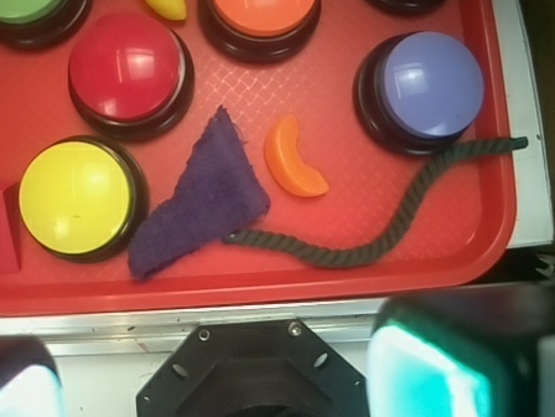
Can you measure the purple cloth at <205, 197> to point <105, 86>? I'd say 98 mm.
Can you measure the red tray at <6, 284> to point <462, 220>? I'd say 346 mm.
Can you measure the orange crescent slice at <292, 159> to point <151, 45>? I'd say 120 mm.
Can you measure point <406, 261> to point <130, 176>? I'd say 207 mm.
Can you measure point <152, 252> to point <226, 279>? I'd say 55 mm.
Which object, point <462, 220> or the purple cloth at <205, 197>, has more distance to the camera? Point <462, 220> is the more distant one.
